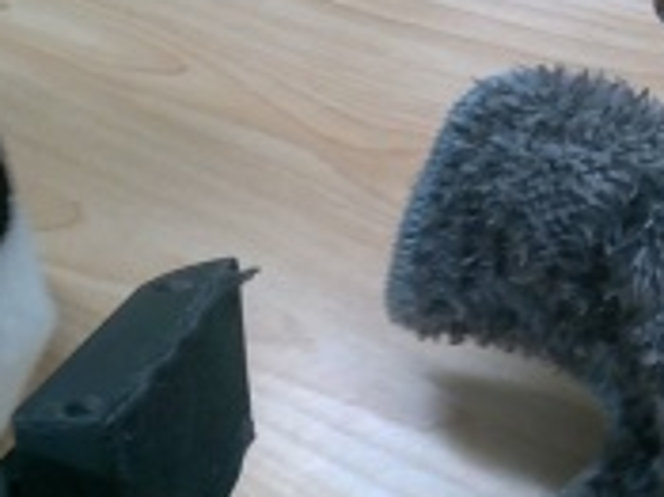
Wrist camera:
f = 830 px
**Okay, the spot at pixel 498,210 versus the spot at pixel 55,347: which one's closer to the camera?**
spot at pixel 498,210

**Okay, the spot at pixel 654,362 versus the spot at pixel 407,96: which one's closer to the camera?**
spot at pixel 654,362

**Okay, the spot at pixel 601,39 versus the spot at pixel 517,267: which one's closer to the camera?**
spot at pixel 517,267

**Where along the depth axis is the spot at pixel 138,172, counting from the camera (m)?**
0.260

